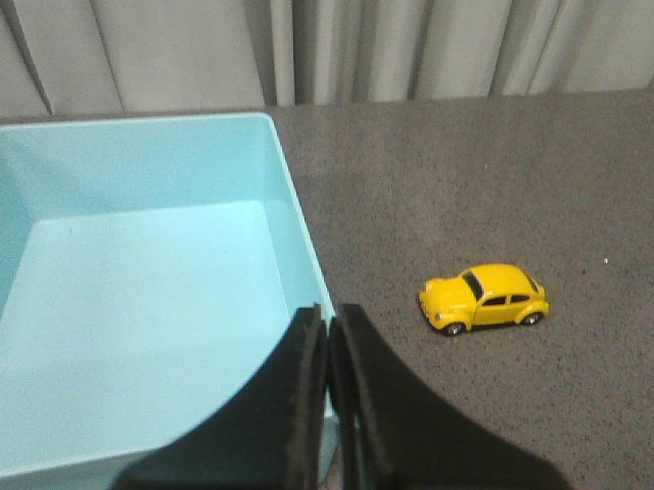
Of the spot at x=55, y=427 and the spot at x=410, y=119, the one with the larger depth is the spot at x=410, y=119.
Of the spot at x=514, y=370 and the spot at x=117, y=201, the one with the larger depth is the spot at x=117, y=201.
Of the spot at x=633, y=356 and the spot at x=280, y=45, the one with the larger depth is the spot at x=280, y=45.
The depth of the spot at x=306, y=239 is 33 cm.
Taking depth into account, the spot at x=306, y=239 and the spot at x=633, y=356 are 28 cm apart.
